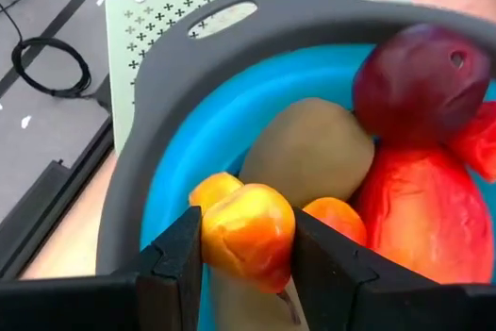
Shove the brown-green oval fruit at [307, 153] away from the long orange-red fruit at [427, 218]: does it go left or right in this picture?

left

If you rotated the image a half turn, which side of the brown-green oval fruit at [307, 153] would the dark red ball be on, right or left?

left

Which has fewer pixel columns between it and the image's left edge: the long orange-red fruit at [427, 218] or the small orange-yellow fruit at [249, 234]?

the small orange-yellow fruit

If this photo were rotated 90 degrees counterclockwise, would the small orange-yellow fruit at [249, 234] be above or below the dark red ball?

below

